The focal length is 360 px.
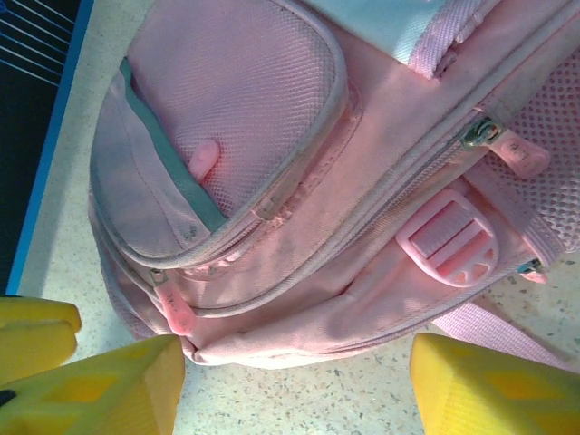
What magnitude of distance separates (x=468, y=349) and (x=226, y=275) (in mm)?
127

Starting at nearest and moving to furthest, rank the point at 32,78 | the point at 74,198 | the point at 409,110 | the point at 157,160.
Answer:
the point at 409,110 < the point at 157,160 < the point at 74,198 < the point at 32,78

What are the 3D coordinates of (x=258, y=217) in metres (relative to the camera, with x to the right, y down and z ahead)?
(-0.014, -0.001, 0.156)

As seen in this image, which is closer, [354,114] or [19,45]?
[354,114]

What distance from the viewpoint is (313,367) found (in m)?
0.249

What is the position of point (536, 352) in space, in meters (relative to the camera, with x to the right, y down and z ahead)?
(0.128, 0.069, 0.183)

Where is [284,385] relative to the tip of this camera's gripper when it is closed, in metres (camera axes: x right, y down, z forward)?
(-0.007, 0.086, 0.166)

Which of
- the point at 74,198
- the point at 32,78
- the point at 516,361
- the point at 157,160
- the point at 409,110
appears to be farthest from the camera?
the point at 32,78

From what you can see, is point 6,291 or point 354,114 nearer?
point 354,114

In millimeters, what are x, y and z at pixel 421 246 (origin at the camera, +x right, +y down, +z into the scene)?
(55, 11, 149)

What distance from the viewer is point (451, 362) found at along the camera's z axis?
0.073m

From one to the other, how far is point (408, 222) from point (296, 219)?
0.163 feet

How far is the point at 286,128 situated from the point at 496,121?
8.1 cm

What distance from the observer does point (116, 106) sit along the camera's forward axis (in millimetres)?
236

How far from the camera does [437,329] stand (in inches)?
8.26

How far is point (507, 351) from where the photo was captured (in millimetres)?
190

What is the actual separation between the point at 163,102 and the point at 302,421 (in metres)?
0.232

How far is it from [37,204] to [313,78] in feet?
1.899

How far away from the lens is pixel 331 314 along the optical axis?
16.1 cm

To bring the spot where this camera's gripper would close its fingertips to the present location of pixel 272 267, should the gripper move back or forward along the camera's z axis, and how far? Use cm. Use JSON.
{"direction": "forward", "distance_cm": 7.8}

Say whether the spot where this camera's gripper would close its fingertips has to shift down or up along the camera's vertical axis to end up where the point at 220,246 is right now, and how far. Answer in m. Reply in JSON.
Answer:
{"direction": "up", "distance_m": 0.023}

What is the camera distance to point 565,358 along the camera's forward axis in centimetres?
17.6

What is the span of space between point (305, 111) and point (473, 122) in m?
0.066

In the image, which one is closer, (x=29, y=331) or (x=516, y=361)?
(x=516, y=361)

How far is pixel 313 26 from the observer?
0.522 ft

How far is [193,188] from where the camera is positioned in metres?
0.167

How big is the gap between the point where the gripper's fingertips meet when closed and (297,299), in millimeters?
77
